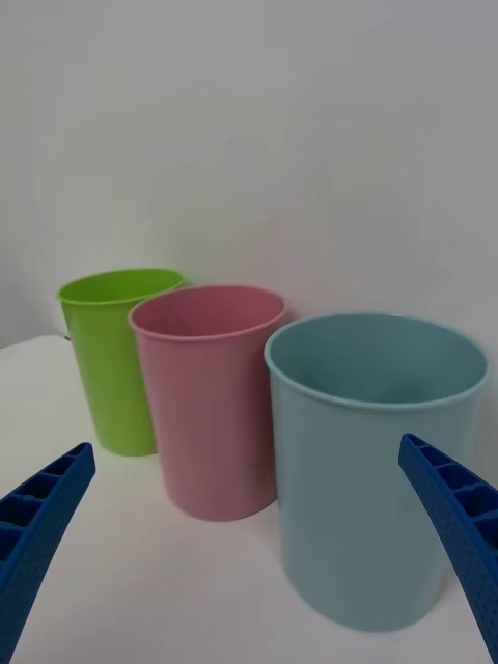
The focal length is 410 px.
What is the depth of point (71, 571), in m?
0.395
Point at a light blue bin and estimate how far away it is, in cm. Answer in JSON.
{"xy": [374, 466], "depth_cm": 26.2}
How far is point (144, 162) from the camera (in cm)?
56.0
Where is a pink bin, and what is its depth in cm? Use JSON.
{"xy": [212, 399], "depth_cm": 38.1}
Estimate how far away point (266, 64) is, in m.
0.395
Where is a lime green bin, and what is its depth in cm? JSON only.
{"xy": [115, 358], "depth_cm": 49.1}
